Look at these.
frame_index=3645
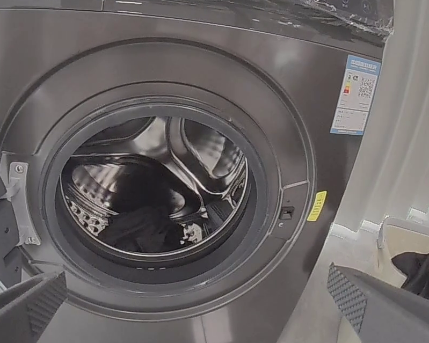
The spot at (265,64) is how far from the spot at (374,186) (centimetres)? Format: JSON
{"value_cm": 102}

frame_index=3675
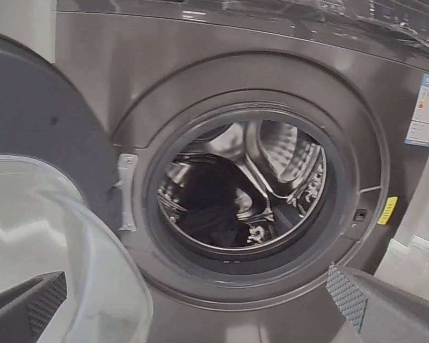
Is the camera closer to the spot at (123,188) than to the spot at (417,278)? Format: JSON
{"value": true}

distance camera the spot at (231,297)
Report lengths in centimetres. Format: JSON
{"value_cm": 52}

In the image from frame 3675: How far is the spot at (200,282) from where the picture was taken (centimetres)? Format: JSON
{"value_cm": 50}

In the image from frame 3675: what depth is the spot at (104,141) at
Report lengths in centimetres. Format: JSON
{"value_cm": 29}

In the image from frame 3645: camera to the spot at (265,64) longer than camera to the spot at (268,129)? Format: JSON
{"value": false}

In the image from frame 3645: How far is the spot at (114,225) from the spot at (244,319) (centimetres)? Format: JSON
{"value_cm": 36}

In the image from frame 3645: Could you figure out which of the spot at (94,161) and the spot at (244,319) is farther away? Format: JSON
{"value": "spot at (94,161)"}

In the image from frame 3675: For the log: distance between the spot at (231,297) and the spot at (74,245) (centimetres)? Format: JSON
{"value_cm": 38}

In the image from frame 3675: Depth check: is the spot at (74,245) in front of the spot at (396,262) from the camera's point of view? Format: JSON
{"value": true}

